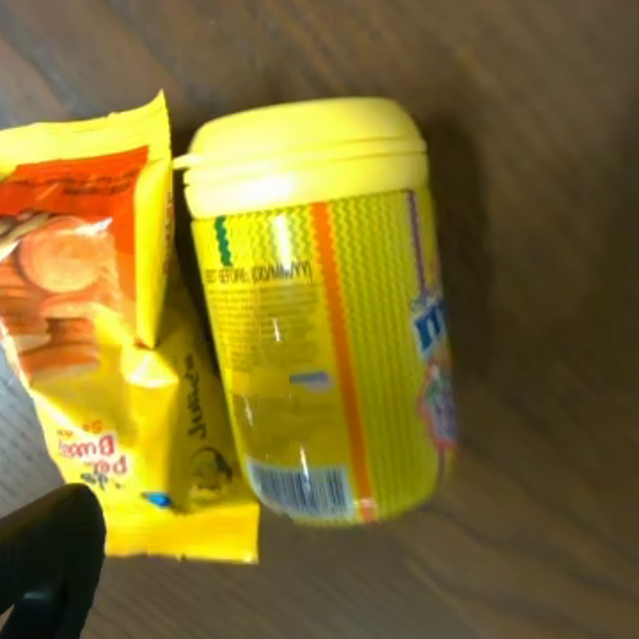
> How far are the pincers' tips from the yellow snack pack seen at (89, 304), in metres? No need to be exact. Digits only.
0.08
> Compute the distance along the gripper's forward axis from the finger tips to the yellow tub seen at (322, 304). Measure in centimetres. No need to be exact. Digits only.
4
